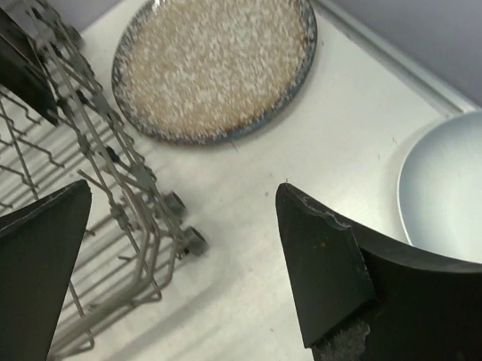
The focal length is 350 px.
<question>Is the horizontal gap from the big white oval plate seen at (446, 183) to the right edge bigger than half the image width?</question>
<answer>No.</answer>
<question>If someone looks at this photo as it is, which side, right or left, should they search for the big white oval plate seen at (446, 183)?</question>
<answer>Right.</answer>
